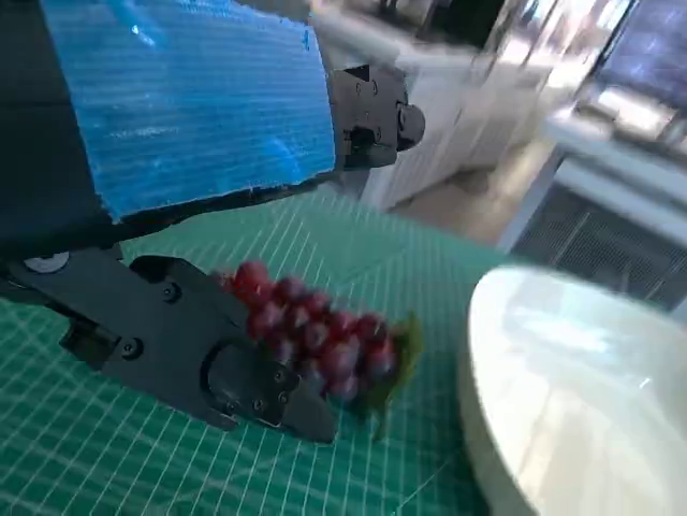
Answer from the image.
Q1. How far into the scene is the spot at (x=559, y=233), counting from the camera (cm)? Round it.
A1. Depth: 142 cm.

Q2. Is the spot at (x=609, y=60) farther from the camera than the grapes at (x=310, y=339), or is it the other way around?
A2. Farther: the spot at (x=609, y=60)

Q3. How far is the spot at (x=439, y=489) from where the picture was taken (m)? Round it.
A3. 0.22 m from the camera.

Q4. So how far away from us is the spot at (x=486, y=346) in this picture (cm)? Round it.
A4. Roughly 31 cm.

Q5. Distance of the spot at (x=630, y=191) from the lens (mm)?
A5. Its depth is about 1129 mm.

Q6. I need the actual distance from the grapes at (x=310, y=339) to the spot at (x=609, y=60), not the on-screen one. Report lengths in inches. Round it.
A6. I get 62 in.

